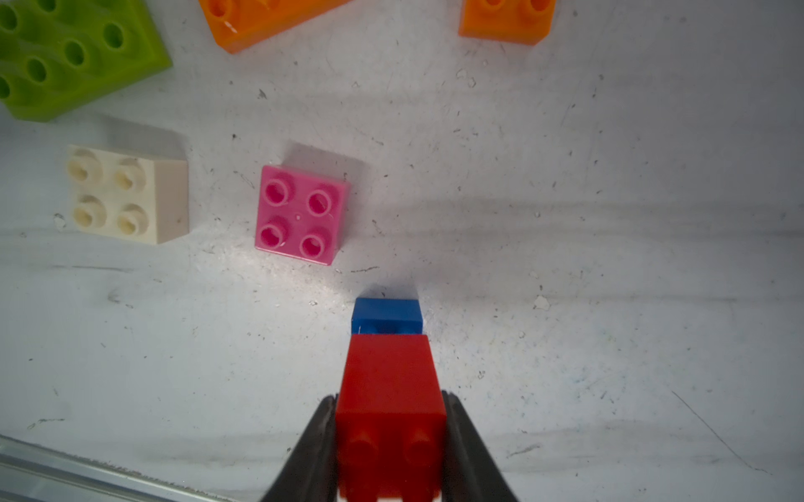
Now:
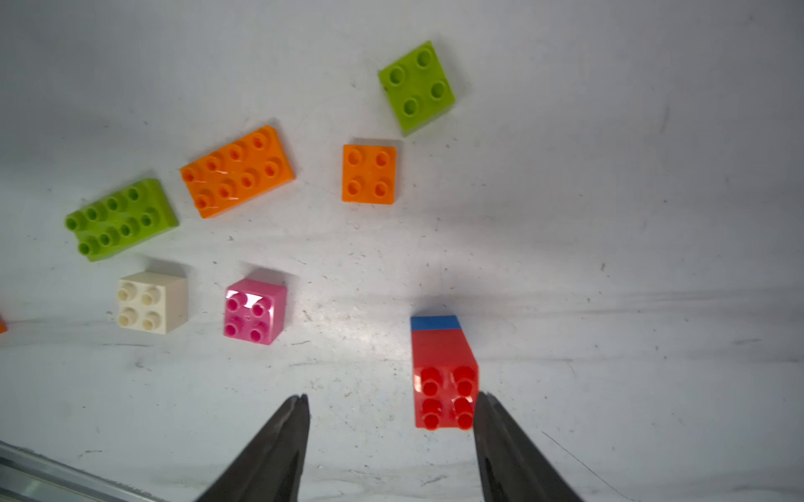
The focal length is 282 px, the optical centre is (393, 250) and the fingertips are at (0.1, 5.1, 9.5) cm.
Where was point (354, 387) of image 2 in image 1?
[436, 333]
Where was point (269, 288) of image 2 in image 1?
[328, 177]
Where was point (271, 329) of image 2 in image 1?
[333, 239]
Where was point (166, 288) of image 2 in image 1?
[155, 165]
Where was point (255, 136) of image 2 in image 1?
out of view
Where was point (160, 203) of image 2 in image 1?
[138, 16]
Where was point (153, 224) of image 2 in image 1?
[127, 45]
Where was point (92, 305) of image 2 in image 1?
[31, 203]
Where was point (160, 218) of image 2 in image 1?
[140, 39]
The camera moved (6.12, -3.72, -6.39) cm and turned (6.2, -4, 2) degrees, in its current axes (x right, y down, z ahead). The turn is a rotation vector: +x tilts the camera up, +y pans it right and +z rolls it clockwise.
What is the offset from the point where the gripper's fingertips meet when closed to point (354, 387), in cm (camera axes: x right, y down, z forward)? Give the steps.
Match in image 1: (436, 333)
Lens distortion: small
With the camera's turn undone = (436, 333) rotated by (-6.2, 4, -2) degrees = (462, 367)
Disparity in x = 462 - 354 = 108 px
Pixels from centre = 462 - 393 = 69 px
Depth = (focal length * move right - pixels from centre * move ahead) / disparity = (282 * 6.12 - 69 * (-6.39)) / 108 = (1725.84 - (-440.91)) / 108 = 2166.75 / 108 = 20.1 cm
Right of the camera: about -2.7 cm
Down from the camera: about 9.1 cm
Offset = (right, down, depth) - fingertips = (-2.7, 9.1, 20.1) - (0.1, 5.1, 9.5) = (-2.8, 4.0, 10.6) cm
Between the fingers? no
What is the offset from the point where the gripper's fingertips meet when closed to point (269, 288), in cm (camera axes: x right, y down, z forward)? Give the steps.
Match in image 1: (328, 177)
Lens distortion: small
With the camera's turn undone = (328, 177) rotated by (-6.2, 4, -2) degrees = (348, 211)
Disparity in x = 348 - 269 = 79 px
Pixels from centre = 348 - 393 = -45 px
Depth = (focal length * move right - pixels from centre * move ahead) / disparity = (282 * 6.12 - (-45) * (-6.39)) / 79 = (1725.84 - 287.55) / 79 = 1438.29 / 79 = 18.2 cm
Right of the camera: about -8.0 cm
Down from the camera: about 2.3 cm
Offset = (right, down, depth) - fingertips = (-8.0, 2.3, 18.2) - (0.1, 5.1, 9.5) = (-8.1, -2.8, 8.7) cm
Between the fingers? no
